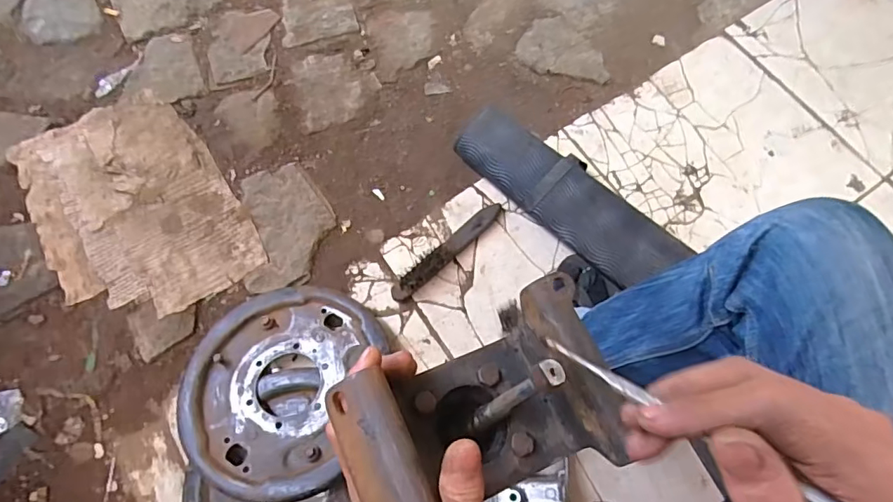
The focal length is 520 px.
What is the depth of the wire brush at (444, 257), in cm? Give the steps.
Edges: (393, 299), (500, 203)
Actual size across the view ≈ 23.6 cm
Apparent size = √((500 - 393)² + (299 - 203)²) = 144 px
Depth = focal length × actual size / apparent size = 520 × 23.6 / 144 = 85.2 cm
